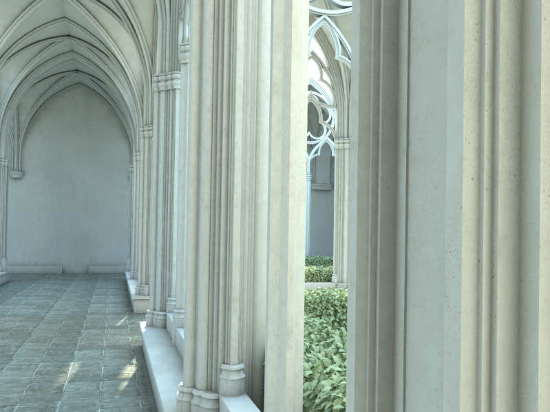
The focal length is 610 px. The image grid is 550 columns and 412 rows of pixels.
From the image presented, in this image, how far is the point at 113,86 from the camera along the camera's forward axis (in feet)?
69.8

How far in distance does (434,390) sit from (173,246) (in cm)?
792

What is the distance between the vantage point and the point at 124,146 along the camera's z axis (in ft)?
84.8

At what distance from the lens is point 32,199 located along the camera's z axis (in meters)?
24.9

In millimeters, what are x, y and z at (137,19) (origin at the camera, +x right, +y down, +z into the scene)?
(-2913, -3951, 13177)

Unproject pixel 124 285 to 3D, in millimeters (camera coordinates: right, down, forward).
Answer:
(-4812, 2556, 19633)

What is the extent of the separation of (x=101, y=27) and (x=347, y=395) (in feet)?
55.5

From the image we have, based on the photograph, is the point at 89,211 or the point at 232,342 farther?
the point at 89,211

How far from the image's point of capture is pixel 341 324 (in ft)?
28.4

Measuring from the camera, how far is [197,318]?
4.58 meters

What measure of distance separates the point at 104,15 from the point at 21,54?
4.71m

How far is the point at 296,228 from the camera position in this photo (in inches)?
120

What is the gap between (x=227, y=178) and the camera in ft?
14.6

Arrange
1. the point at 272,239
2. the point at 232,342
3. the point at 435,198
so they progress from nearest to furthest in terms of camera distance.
the point at 435,198
the point at 272,239
the point at 232,342

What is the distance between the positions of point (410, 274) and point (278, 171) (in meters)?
1.90

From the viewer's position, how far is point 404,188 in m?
1.24

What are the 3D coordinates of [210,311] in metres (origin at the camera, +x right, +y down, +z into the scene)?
(-0.48, 0.78, 4.49)

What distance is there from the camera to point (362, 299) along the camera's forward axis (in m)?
1.28

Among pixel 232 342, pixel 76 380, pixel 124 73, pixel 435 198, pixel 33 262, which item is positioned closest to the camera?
pixel 435 198

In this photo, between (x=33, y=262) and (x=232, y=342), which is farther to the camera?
(x=33, y=262)

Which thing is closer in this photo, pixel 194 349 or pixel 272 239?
pixel 272 239

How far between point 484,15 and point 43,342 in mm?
9741

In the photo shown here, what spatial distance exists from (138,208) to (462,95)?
17566 millimetres
